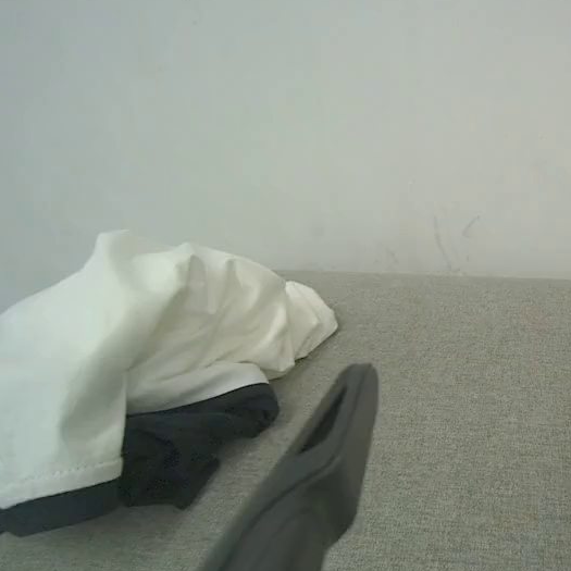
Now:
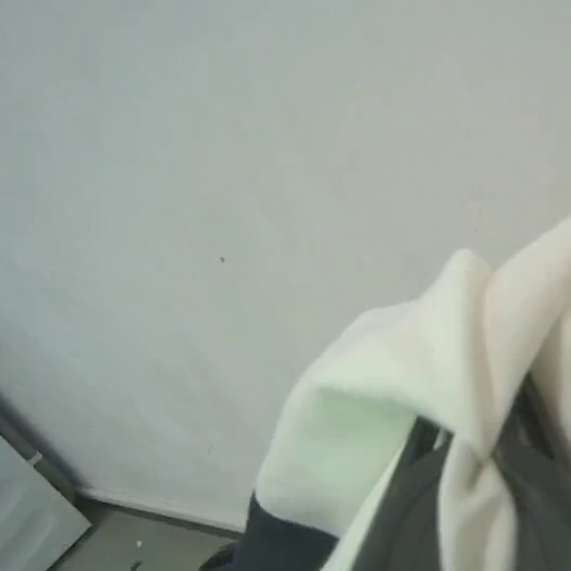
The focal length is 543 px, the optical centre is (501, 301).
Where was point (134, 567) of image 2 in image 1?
out of view
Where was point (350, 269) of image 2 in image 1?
[84, 51]
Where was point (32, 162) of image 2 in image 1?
out of view
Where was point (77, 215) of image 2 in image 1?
out of view
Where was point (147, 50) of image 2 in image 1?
out of view
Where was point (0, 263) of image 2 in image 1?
out of view
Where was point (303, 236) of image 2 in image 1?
[40, 12]
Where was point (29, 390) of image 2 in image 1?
out of view
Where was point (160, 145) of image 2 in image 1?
out of view
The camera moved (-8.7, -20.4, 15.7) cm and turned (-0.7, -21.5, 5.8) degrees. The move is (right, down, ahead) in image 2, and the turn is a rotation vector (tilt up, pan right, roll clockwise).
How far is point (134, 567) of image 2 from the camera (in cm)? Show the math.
In image 1: out of view, so can't triangulate
Depth by eye ~ 107.0 cm
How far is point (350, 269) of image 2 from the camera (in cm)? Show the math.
In image 1: (84, 51)
Lens distortion: too large to triangulate
Depth by eye ~ 50.9 cm
